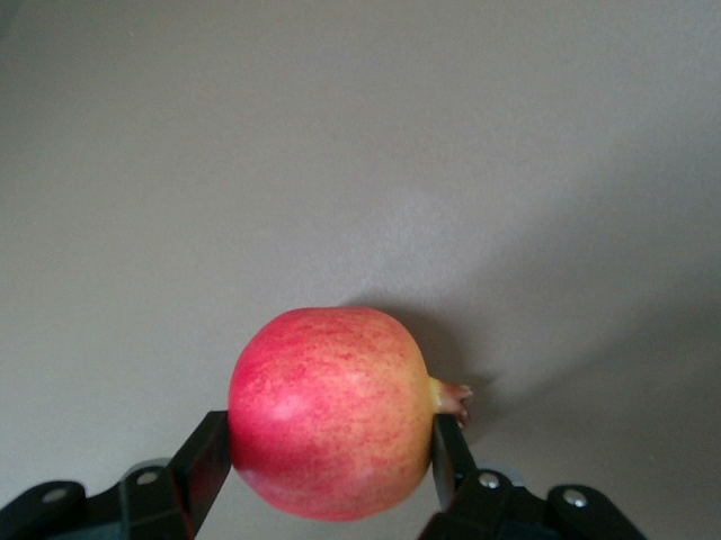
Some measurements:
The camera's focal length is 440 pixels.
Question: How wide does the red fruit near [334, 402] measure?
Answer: 72 millimeters

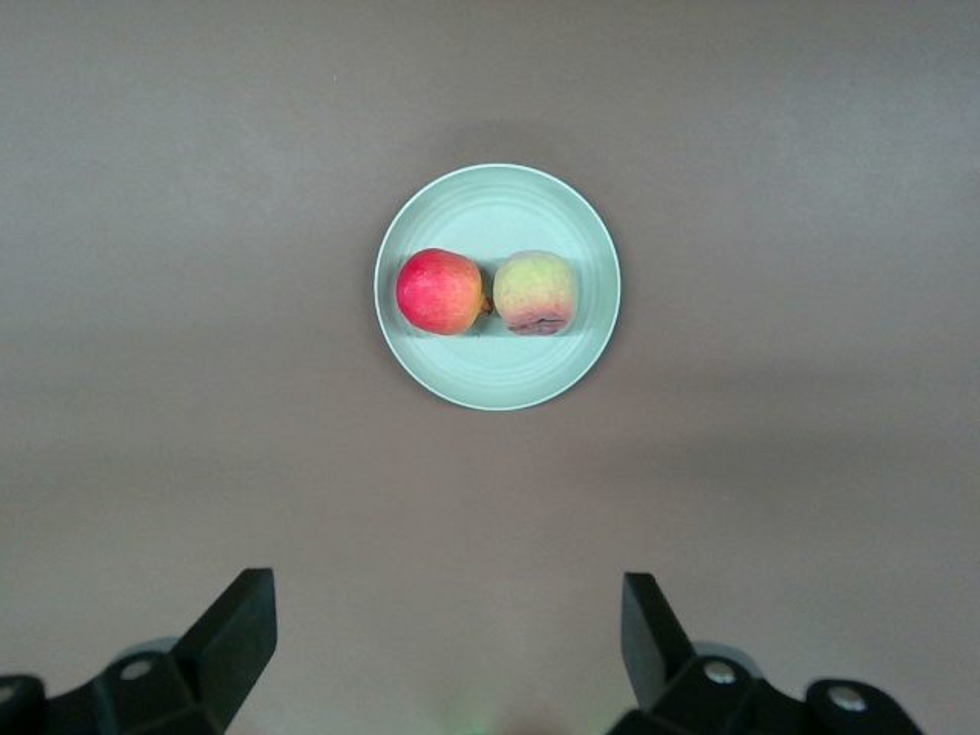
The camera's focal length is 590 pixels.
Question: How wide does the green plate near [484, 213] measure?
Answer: 228 millimeters

